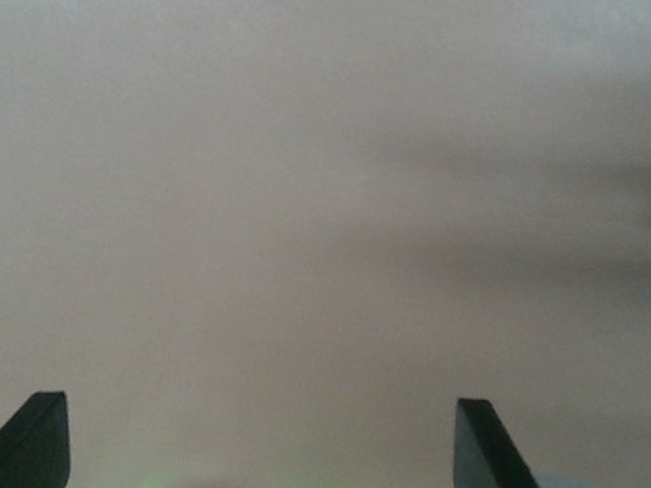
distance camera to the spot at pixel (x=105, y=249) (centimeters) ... 66.5
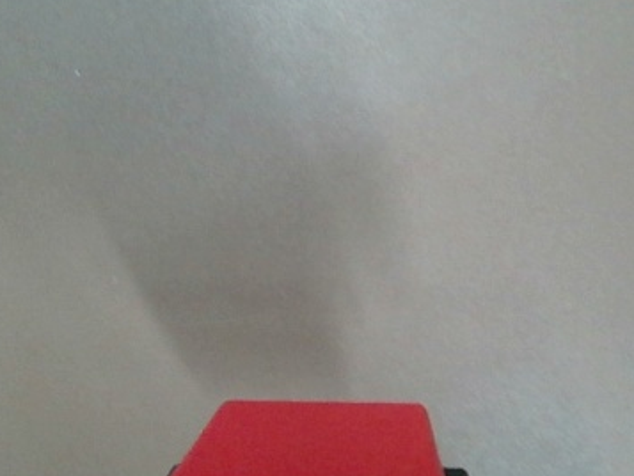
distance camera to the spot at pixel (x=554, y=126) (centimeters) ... 22.6
